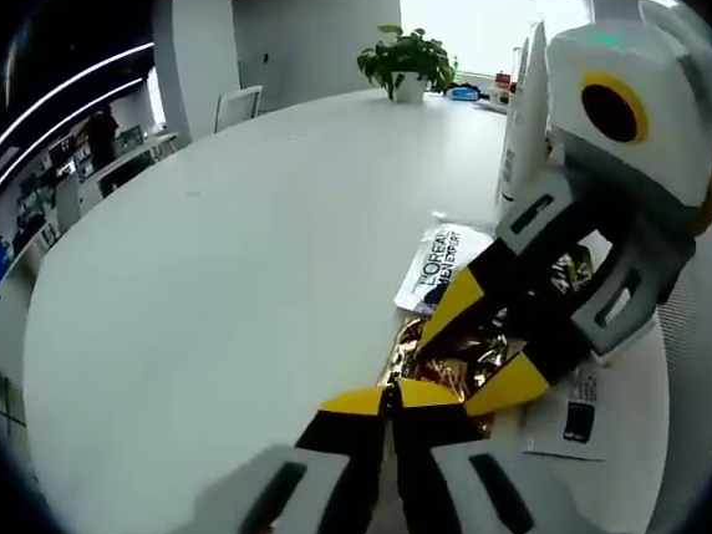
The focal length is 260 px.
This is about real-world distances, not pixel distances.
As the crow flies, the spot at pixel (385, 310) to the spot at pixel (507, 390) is 9.0 centimetres.
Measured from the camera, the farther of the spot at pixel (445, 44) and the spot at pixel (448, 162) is the spot at pixel (445, 44).
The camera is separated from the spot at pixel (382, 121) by 55.6 centimetres.
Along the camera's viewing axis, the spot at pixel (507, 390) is 8.3 centimetres out.
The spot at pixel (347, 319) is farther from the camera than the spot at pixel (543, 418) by 6.5 centimetres.
